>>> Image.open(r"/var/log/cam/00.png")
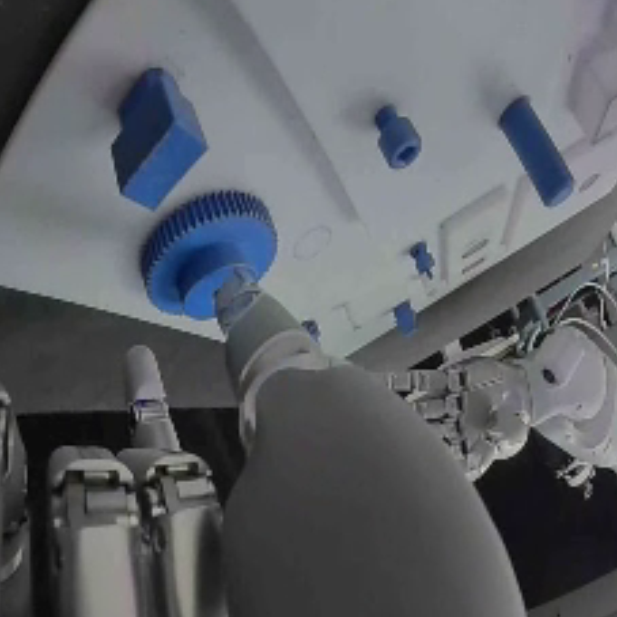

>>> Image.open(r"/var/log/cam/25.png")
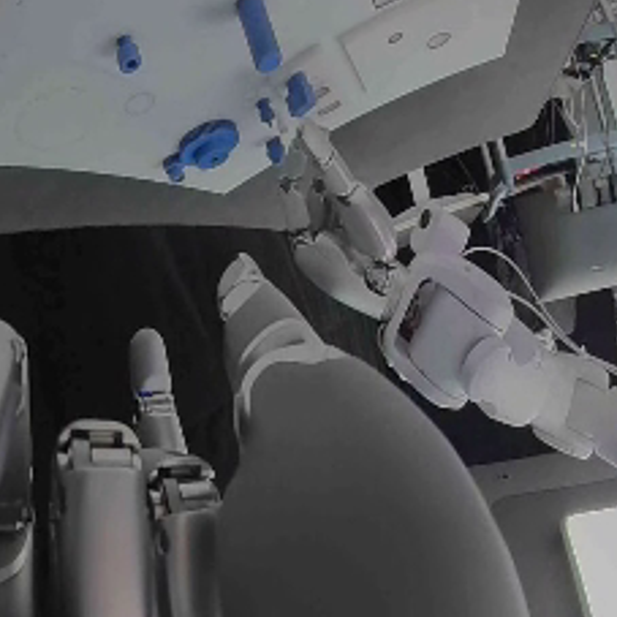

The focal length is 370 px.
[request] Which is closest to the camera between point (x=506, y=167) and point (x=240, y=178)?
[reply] Point (x=240, y=178) is closer.
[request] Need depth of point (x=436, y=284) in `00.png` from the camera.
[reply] Somewhere near 35.0 cm.
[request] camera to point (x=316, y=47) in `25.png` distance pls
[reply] Roughly 27.9 cm.
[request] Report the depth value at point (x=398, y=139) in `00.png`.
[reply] 11.7 cm or so.
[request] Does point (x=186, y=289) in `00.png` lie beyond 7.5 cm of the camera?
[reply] Yep.
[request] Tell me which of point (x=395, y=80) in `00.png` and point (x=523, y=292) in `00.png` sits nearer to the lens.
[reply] Pretty sure it's point (x=395, y=80) in `00.png`.
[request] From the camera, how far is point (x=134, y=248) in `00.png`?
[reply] Around 13.5 cm.
